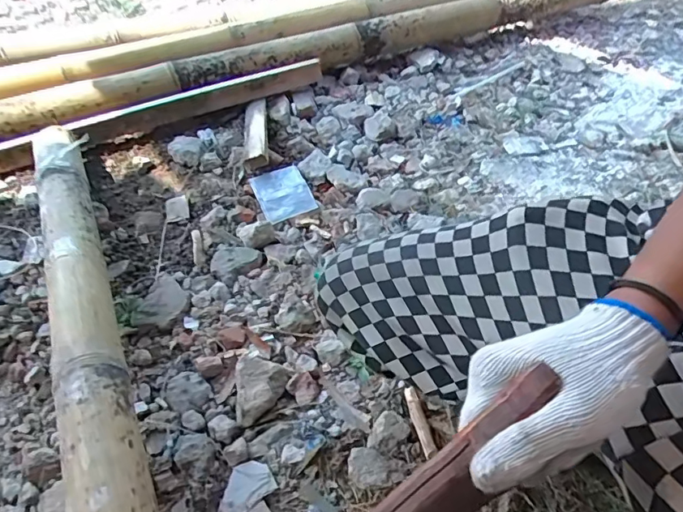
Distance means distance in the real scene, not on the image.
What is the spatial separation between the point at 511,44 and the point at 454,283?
1.209m

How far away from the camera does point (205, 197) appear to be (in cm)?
98.1

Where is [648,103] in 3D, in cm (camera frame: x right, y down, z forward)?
(73.4, -36.6, 118.5)

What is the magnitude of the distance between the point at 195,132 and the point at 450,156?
565mm

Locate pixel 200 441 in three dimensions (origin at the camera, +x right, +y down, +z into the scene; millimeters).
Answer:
(-189, 251, 667)

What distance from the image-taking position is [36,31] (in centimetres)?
147.3

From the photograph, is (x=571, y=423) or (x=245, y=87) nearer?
(x=571, y=423)

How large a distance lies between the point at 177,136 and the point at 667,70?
4.134 feet

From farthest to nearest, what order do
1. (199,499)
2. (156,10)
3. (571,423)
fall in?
1. (156,10)
2. (199,499)
3. (571,423)

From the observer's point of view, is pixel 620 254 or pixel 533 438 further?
pixel 620 254

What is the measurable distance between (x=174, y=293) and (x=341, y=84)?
28.20 inches

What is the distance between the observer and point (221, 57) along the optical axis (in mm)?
1133

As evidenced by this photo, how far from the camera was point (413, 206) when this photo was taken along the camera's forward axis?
0.955 metres

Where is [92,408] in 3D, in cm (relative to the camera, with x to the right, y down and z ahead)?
(-26.9, 16.5, 53.6)

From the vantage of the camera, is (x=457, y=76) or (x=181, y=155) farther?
(x=457, y=76)

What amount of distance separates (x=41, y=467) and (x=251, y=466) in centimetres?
27.0

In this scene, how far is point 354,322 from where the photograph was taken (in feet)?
1.797

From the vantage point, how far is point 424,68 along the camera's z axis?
1321 mm

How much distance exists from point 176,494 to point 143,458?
13.0cm

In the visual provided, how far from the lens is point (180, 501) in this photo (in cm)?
61.6

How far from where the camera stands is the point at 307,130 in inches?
44.92

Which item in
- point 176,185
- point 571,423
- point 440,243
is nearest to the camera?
point 571,423

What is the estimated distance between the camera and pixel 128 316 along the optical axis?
2.569ft
